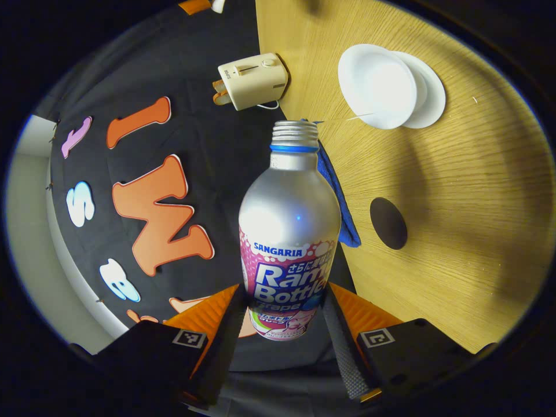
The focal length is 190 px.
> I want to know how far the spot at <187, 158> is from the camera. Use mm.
Somewhere near 464 millimeters.
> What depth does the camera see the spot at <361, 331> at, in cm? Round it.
Depth: 7 centimeters.
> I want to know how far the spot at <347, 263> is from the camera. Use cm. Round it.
Looks like 51 centimeters.
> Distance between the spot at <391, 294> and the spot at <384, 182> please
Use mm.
Best guess: 266 millimeters.
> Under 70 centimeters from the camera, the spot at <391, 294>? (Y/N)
Y.
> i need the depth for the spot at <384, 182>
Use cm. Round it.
Approximately 21 centimeters.
